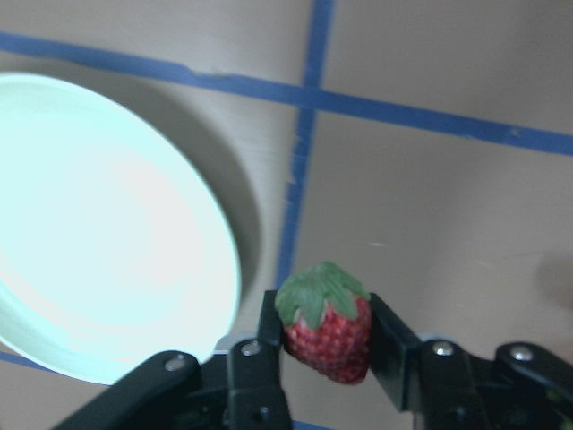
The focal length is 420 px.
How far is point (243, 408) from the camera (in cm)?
8.1
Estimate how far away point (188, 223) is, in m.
0.239
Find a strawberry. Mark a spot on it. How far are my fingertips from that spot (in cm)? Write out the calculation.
Where the fingertips would meet: pixel (323, 315), depth ~ 15.9 cm
Strawberry: pixel (320, 304), depth ~ 12.7 cm
Forward = object depth - fingertip depth = 12.7 - 15.9 = -3.2 cm
Right of the fingertips ~ -0.3 cm
Down from the fingertips ~ -1.1 cm
Total distance = sqrt(forward**2 + right**2 + down**2) = sqrt((-3.2)**2 + (-0.3)**2 + (-1.1)**2) = 3.4 cm
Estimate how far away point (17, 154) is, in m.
0.238
